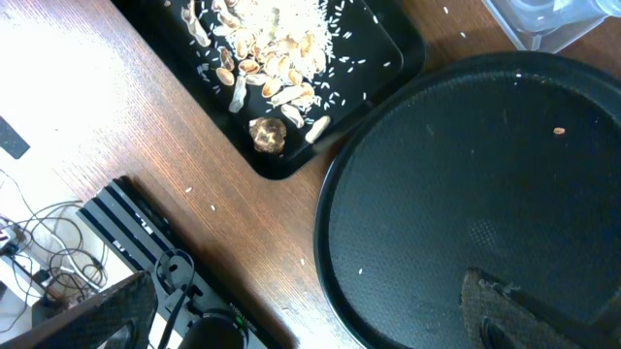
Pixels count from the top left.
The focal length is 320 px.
Operator: What translation, sideways and vertical only, points the jaws at the shallow black rectangular tray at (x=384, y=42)? (in mm)
Robot: Relative to where the gripper currently aims, the shallow black rectangular tray lies 71 mm right and 55 mm up.
Operator: The shallow black rectangular tray: how far in front of the fingers, along the direction the hand points? (in mm)
Robot: Moving straight along its axis, the tool tip reaches the level of the shallow black rectangular tray after 257 mm.
